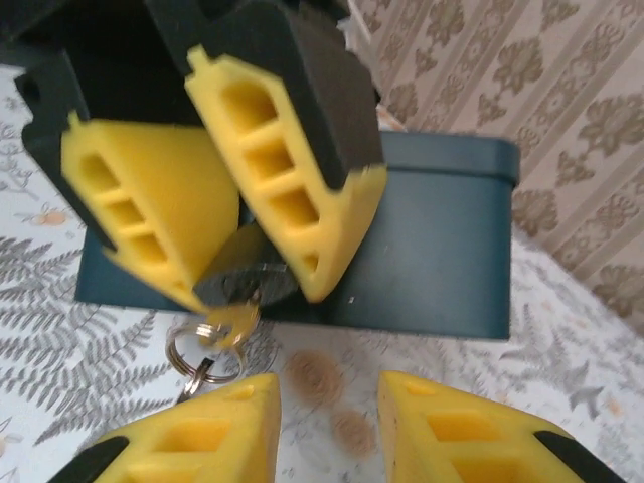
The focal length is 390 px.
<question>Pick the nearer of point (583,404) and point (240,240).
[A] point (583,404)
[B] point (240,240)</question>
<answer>B</answer>
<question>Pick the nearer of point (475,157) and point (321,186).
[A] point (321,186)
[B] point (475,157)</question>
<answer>A</answer>
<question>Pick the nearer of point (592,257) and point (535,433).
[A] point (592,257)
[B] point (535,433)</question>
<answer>B</answer>
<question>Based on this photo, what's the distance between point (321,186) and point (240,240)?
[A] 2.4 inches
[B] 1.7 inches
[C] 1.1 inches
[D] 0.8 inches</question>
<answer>B</answer>
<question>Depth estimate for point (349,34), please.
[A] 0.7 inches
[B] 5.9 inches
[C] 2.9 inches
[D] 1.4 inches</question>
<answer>B</answer>
